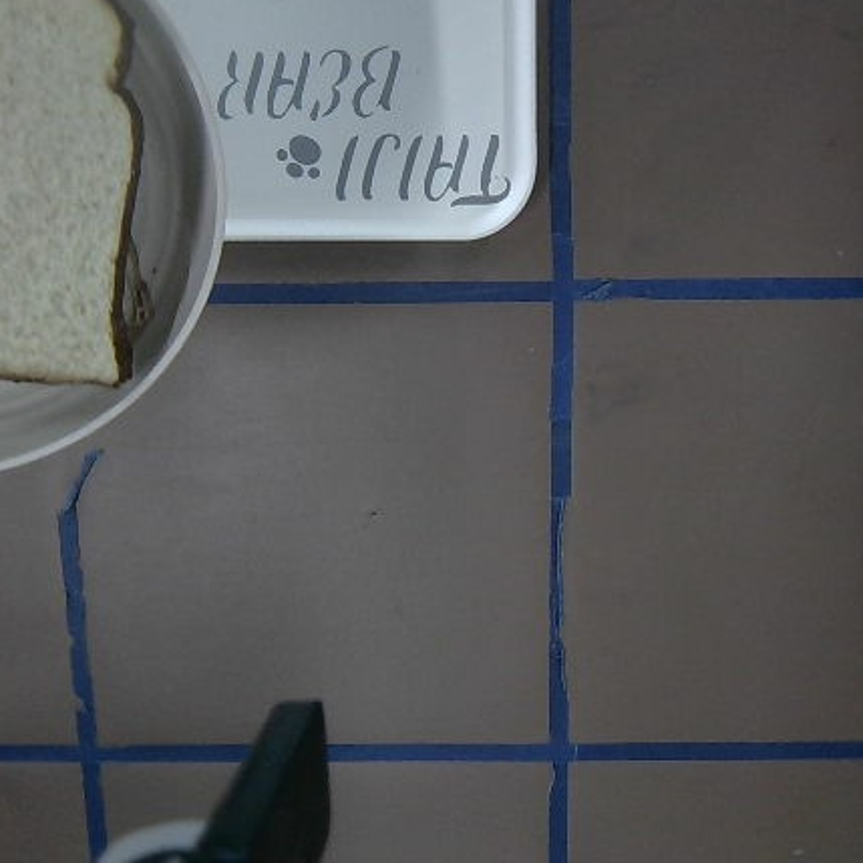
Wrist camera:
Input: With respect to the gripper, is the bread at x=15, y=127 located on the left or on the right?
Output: left
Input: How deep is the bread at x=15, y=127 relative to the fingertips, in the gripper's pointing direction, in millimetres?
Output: 110 millimetres
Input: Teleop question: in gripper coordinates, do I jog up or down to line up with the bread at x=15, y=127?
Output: up
